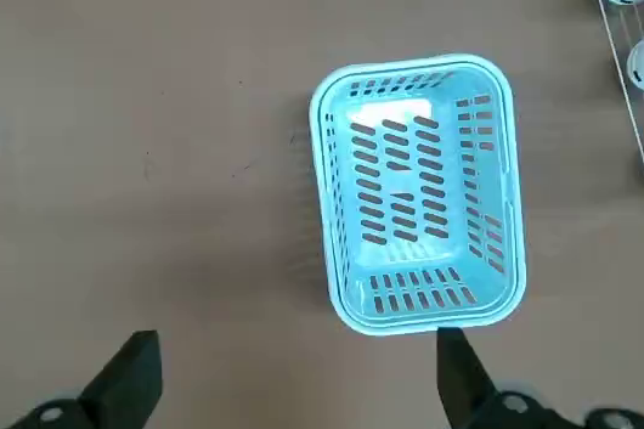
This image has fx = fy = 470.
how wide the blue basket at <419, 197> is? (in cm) I'd put it at 19.8 centimetres.
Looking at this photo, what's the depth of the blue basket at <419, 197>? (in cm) Maybe 61.6 centimetres.
